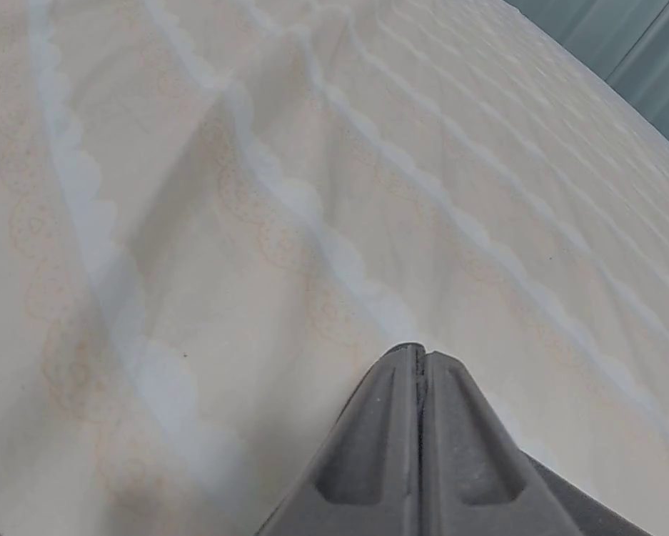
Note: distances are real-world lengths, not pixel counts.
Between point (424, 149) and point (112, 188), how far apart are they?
16.7cm

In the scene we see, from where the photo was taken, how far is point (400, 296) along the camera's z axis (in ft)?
0.489

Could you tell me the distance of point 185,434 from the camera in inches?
3.96

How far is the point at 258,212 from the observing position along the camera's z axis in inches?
5.70

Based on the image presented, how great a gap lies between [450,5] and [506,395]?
59.3 centimetres

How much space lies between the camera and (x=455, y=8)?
0.478m

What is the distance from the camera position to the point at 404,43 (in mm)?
305

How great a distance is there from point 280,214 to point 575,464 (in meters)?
0.159

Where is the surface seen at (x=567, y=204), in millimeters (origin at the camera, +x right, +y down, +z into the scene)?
(176, -41, 244)

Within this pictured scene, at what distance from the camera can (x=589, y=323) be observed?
0.179m

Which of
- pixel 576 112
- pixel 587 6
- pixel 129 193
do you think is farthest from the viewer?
pixel 587 6

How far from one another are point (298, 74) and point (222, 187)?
104mm

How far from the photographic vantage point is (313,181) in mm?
164

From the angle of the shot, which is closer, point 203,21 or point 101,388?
point 101,388

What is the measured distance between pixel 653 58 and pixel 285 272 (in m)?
1.408

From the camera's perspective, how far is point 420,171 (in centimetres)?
19.9

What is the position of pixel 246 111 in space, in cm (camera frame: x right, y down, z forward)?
(-4.4, -7.1, 16.5)

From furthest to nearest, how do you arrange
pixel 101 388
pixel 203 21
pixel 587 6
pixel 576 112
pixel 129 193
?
pixel 587 6 > pixel 576 112 > pixel 203 21 > pixel 129 193 > pixel 101 388

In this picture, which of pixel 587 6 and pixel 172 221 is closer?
pixel 172 221

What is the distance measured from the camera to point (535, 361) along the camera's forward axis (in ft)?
0.504

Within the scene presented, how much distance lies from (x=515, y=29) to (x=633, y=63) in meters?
0.694

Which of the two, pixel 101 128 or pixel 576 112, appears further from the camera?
pixel 576 112

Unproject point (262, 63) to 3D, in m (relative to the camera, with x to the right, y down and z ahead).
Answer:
(-0.045, -0.111, 0.190)
